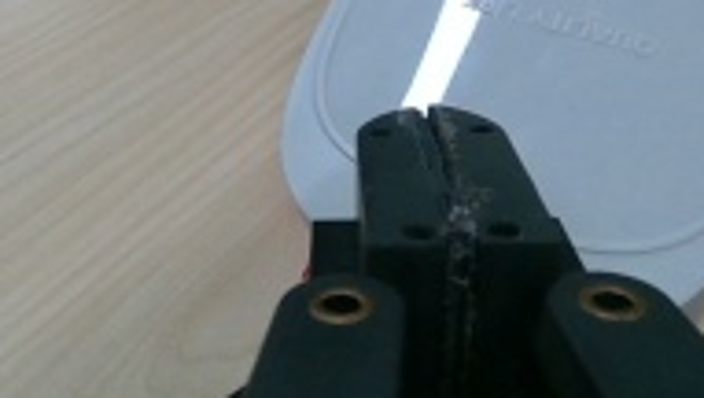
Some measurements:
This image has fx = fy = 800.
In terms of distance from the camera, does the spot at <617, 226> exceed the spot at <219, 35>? no
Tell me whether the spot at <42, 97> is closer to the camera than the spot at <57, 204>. no
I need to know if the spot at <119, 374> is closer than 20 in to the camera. yes
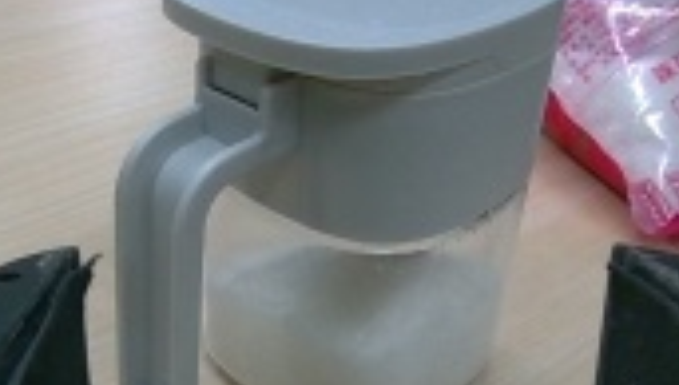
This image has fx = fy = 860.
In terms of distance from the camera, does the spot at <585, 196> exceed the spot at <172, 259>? yes
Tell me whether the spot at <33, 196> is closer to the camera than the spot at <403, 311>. no
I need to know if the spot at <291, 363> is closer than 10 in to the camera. yes
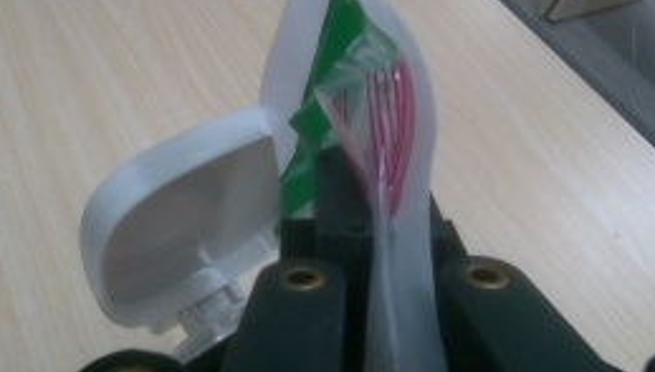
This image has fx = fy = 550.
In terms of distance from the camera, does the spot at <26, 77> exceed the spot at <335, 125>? yes
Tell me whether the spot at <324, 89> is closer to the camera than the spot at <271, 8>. yes
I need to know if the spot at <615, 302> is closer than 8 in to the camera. no
